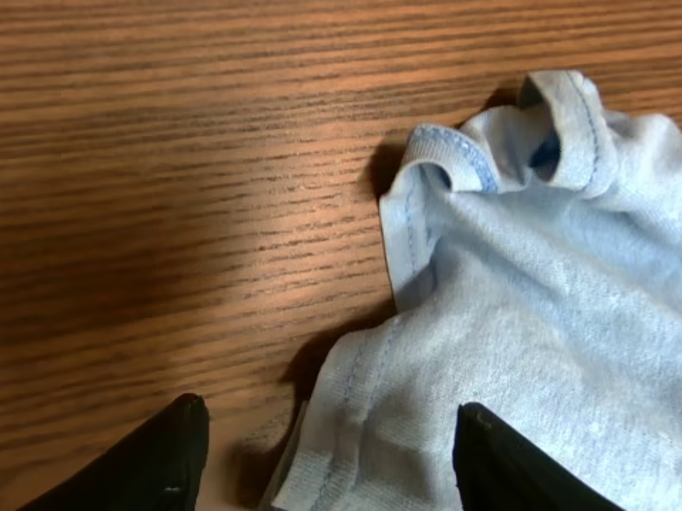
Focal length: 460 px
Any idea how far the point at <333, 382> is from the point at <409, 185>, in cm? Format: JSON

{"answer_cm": 6.2}

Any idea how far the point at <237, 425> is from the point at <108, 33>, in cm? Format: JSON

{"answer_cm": 11.5}

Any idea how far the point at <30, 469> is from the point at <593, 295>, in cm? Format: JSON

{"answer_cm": 16.7}

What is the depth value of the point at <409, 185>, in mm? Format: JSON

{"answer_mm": 139}

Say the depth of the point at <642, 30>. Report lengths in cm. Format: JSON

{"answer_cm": 16.8}

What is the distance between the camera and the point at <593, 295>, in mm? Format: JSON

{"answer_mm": 140}

